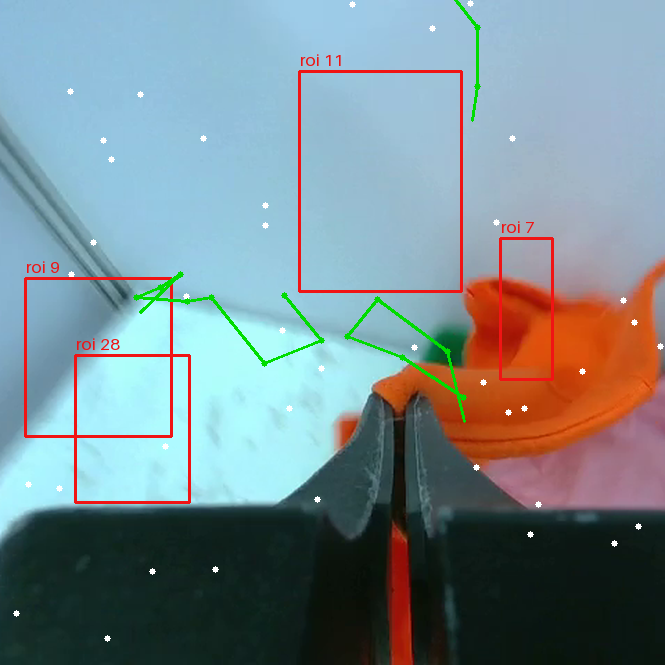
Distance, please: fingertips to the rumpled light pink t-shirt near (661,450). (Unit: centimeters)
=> 43.7 cm.
